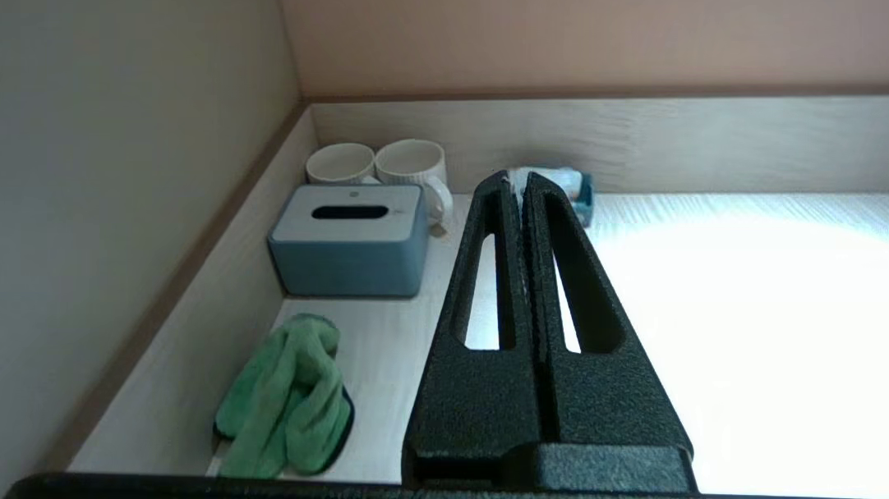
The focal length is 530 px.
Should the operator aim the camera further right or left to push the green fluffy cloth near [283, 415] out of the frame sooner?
Right.
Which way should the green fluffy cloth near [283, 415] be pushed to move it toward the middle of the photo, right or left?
Right.
